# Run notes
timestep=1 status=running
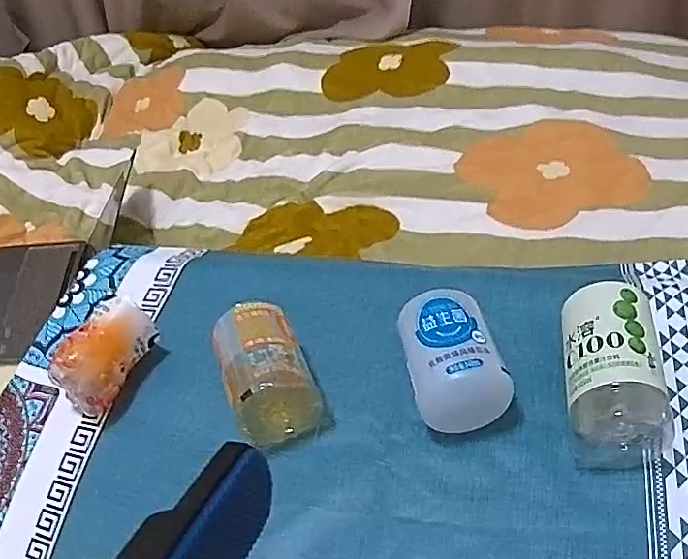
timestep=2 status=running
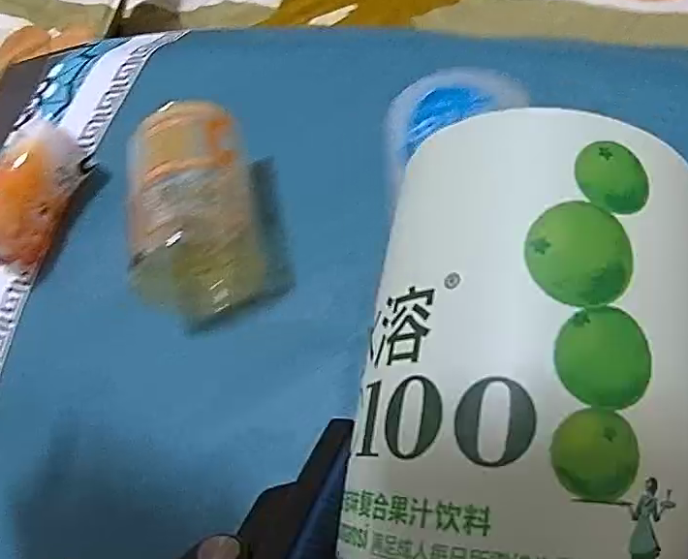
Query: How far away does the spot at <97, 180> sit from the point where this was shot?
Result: Maybe 34.9 centimeters.
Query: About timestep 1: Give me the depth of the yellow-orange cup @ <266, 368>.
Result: Looks like 36.5 centimeters.
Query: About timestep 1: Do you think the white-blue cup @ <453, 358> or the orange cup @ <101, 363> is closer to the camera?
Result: The white-blue cup, it seems.
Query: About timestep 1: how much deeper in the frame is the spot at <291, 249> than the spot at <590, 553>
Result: 53.5 centimeters more distance.
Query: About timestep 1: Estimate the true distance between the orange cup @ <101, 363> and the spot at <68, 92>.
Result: I get 114.6 centimeters.
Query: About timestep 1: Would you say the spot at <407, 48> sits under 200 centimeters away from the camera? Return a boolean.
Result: true
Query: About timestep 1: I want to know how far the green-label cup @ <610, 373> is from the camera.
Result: Looks like 30.5 centimeters.
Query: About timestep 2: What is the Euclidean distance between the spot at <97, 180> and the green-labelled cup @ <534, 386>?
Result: ~33.8 centimeters
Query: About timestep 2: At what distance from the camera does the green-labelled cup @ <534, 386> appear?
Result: The camera is 7.5 centimeters from the green-labelled cup @ <534, 386>.
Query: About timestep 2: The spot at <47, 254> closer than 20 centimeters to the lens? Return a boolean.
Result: false
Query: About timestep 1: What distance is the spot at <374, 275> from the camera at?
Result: The depth is 48.9 centimeters.
